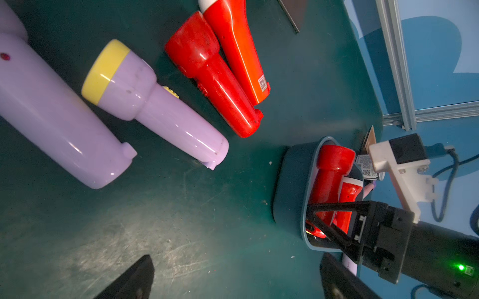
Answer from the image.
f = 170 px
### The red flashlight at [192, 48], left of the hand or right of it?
Hmm, left.

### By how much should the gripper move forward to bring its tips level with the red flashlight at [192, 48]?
That'd be 102 mm.

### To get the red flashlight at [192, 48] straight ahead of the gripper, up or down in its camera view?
The answer is up.

